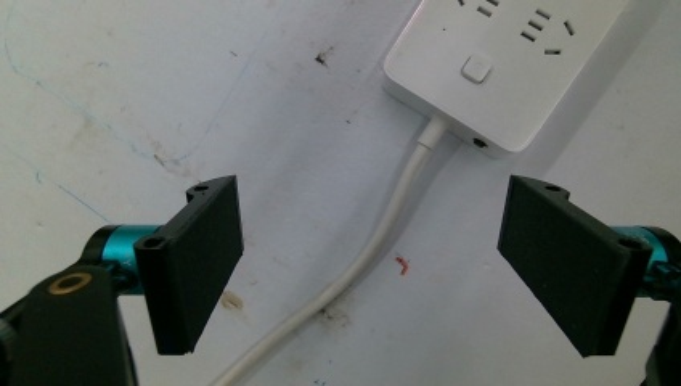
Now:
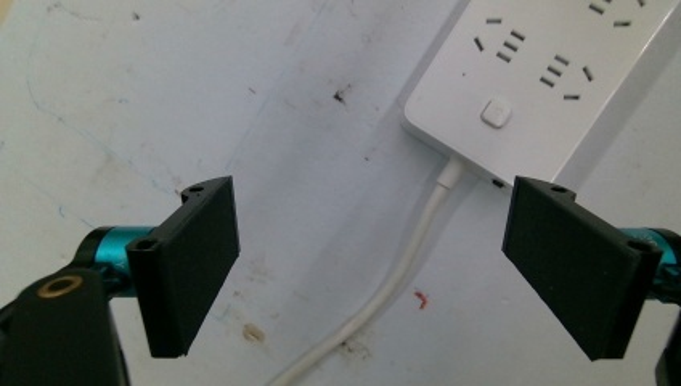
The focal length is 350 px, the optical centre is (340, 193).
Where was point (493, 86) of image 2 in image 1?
[474, 40]
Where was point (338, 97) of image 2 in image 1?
[320, 59]
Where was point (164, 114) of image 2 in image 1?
[144, 78]
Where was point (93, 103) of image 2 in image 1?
[73, 67]
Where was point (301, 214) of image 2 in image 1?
[281, 178]
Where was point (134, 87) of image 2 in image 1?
[114, 51]
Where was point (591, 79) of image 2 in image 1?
[573, 33]
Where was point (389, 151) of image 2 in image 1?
[371, 114]
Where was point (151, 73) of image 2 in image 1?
[132, 36]
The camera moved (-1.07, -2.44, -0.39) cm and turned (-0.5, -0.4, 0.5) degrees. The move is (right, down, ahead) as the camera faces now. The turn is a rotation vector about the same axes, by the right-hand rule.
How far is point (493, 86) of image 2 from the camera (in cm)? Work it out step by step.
Match in image 1: (474, 40)
Lens distortion: small
Corrected for the turn = (474, 40) rotated by (0.5, 0.4, -0.5) degrees = (476, 35)
Parallax in y = 35 - 86 = -51 px
Pixels from centre = 35 - 193 = -158 px
Depth = (focal length * move down - pixels from centre * move ahead) / parallax = (350 * (-2.44) - (-158) * (-0.39)) / (-51) = (-854 - 61.62) / (-51) = -915.62 / (-51) = 18.0 cm
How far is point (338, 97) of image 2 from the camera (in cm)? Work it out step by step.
Match in image 1: (320, 59)
Lens distortion: small
Corrected for the turn = (320, 59) rotated by (0.5, 0.4, -0.5) degrees = (321, 56)
Parallax in y = 56 - 97 = -41 px
Pixels from centre = 56 - 193 = -137 px
Depth = (focal length * move down - pixels from centre * move ahead) / parallax = (350 * (-2.44) - (-137) * (-0.39)) / (-41) = (-854 - 53.43) / (-41) = -907.43 / (-41) = 22.1 cm
